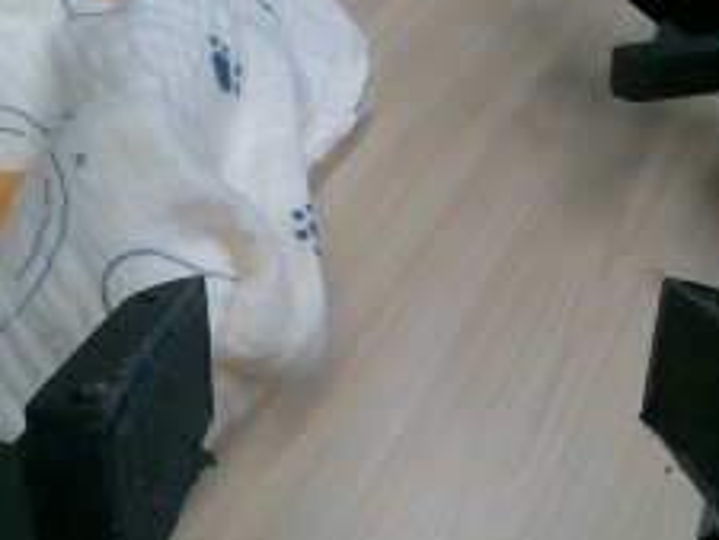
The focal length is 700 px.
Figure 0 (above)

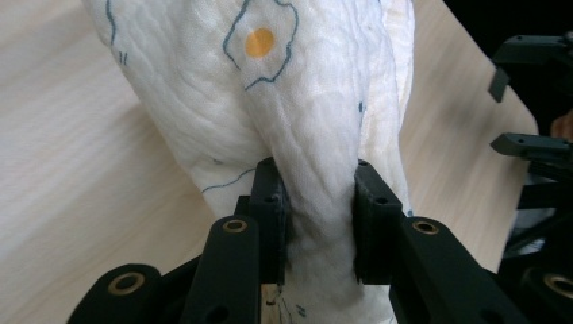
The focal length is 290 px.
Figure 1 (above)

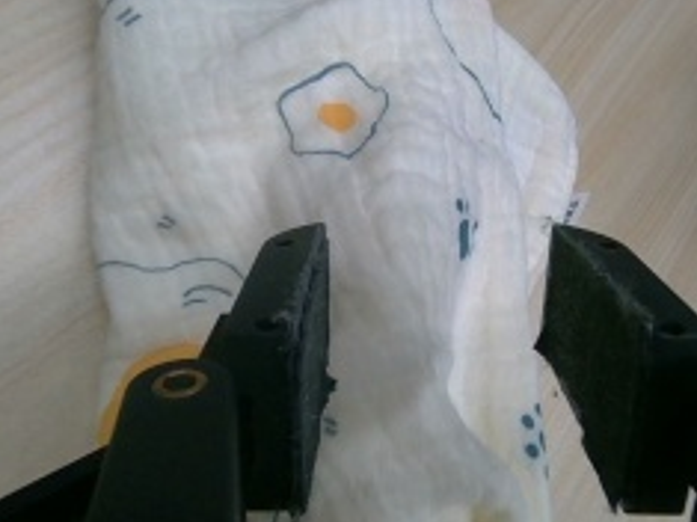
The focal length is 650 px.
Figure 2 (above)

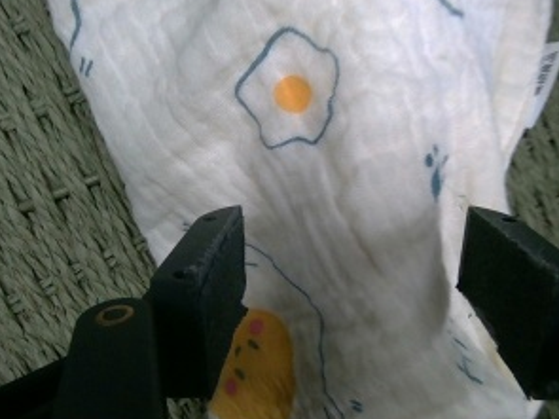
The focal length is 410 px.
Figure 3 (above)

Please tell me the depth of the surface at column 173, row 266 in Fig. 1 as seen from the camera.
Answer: 158 mm
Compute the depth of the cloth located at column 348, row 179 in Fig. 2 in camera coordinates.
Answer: 147 mm
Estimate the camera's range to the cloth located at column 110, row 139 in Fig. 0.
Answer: 160 mm
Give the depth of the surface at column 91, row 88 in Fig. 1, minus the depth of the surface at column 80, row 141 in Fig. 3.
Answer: 22 mm
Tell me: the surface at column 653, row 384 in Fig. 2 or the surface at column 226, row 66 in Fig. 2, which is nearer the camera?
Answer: The surface at column 653, row 384 in Fig. 2
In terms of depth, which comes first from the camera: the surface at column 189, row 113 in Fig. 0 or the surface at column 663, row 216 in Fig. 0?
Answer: The surface at column 189, row 113 in Fig. 0
